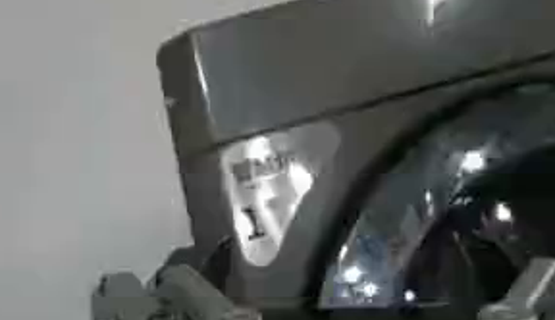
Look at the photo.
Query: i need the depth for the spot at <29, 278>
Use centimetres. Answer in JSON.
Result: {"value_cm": 129.9}
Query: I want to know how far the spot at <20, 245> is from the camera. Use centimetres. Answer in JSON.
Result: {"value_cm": 131.5}
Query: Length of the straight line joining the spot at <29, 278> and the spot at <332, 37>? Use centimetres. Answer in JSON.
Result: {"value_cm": 90.7}
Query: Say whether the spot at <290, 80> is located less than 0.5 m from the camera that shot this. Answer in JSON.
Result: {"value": false}
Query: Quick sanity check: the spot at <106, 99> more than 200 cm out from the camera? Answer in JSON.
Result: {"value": false}
